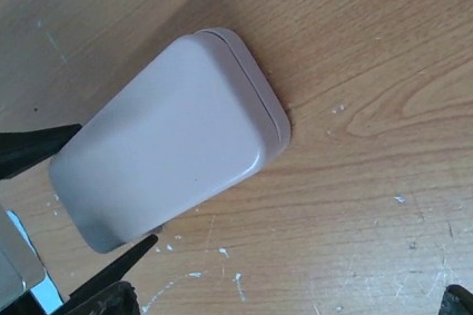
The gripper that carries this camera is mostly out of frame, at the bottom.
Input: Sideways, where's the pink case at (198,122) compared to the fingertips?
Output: 4.0 centimeters left
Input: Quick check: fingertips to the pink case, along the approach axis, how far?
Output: 11.0 centimeters
